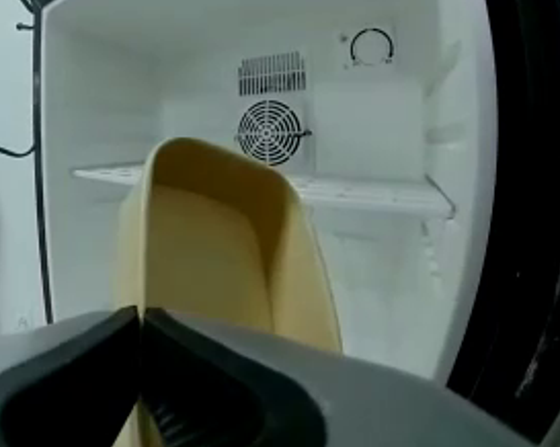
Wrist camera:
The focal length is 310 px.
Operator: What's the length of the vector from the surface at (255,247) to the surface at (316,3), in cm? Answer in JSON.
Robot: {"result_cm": 27.5}
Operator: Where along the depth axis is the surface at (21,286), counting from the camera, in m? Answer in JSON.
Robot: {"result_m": 0.830}
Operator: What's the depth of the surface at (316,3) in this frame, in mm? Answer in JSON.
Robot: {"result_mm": 302}
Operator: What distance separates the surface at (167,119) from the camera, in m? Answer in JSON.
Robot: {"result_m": 0.424}
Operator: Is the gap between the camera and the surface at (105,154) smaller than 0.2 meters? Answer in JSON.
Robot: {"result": false}
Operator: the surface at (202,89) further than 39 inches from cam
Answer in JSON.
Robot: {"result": false}
